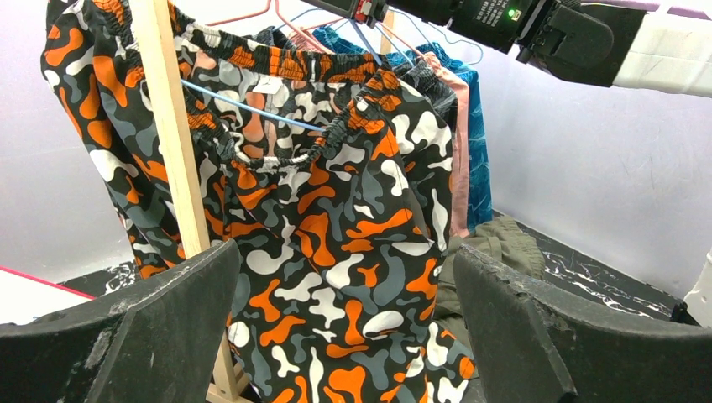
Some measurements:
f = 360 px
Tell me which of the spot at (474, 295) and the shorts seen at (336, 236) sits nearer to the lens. spot at (474, 295)
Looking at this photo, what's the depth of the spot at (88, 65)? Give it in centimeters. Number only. 32
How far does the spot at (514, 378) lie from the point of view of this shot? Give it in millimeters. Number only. 94
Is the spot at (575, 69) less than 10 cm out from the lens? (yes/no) No.
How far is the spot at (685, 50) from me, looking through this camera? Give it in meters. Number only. 0.28
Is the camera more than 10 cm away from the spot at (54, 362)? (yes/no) No.
